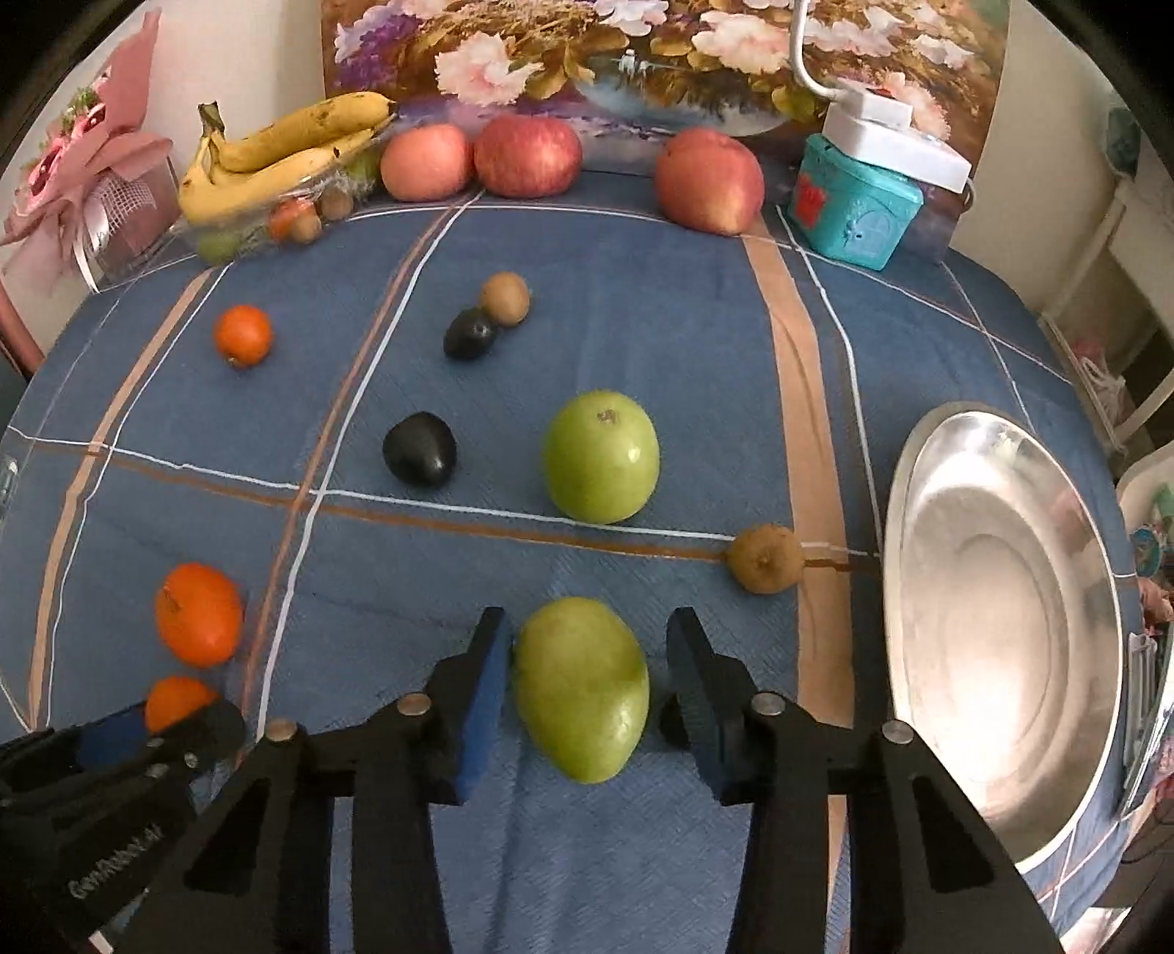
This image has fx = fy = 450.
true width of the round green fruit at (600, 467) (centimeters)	3.6
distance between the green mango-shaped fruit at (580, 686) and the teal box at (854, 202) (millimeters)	330
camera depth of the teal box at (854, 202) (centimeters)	21.5
